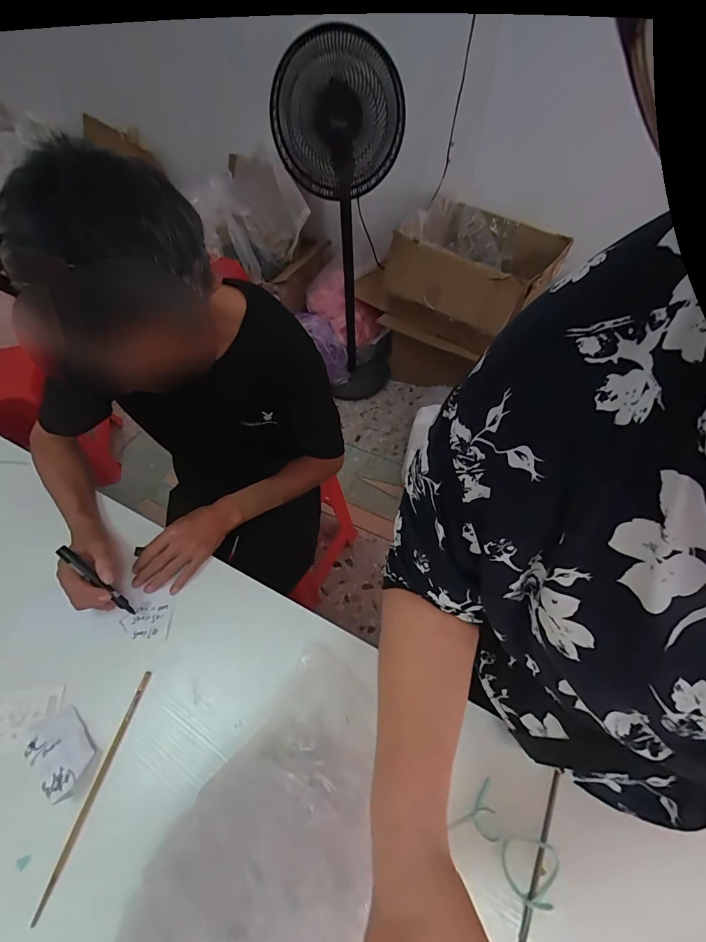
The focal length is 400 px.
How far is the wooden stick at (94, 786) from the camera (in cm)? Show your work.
Edge pixels: (149, 671), (31, 928)
Actual span ≈ 32.1 cm
Span in pixels = √((149 − 31)² + (928 − 671)²) = 283 px
Distance from the camera = focal length × actual span / span in pixels = 400 × 32.1 / 283 = 45.4 cm
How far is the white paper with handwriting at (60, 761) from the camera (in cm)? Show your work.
Edge pixels: (38, 724), (73, 794)
Actual span ≈ 9.1 cm
Span in pixels = √((73 − 38)² + (794 − 724)²) = 78 px
Distance from the camera = focal length × actual span / span in pixels = 400 × 9.1 / 78 = 46.7 cm
